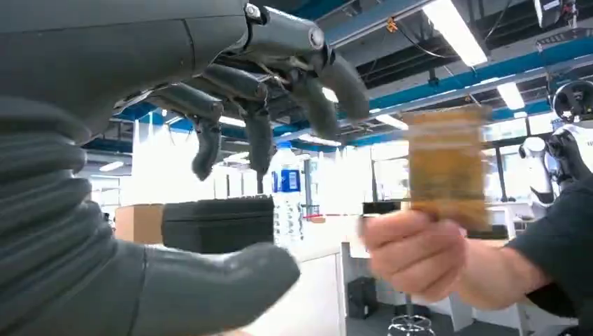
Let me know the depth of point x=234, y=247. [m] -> From the viewpoint of this photo, point x=234, y=247 is 0.619 metres away.
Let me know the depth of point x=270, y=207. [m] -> From the viewpoint of this photo, point x=270, y=207 is 0.644 metres away.
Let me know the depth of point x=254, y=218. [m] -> From the viewpoint of this photo, point x=254, y=218 is 0.630 metres away.
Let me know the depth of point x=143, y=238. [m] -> From the viewpoint of this photo, point x=143, y=238 is 0.862 metres away.
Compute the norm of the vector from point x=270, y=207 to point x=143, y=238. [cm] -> The actual distance between point x=270, y=207 and point x=143, y=238 is close to 46.1 centimetres.
